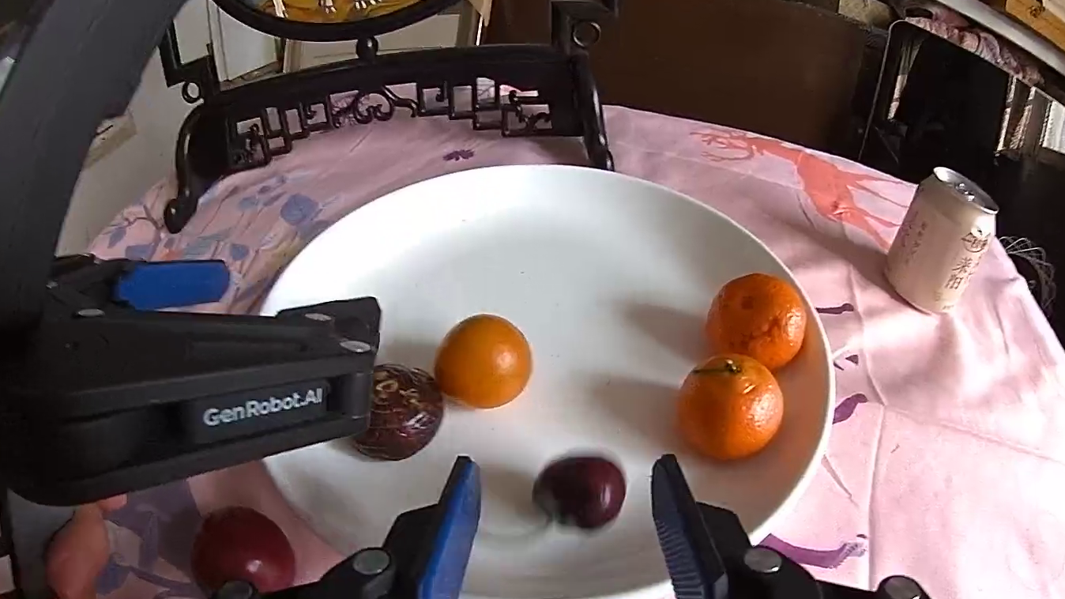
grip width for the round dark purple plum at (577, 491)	3.0 centimetres.
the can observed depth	23.4 centimetres.
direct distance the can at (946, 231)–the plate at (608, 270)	22.3 centimetres.
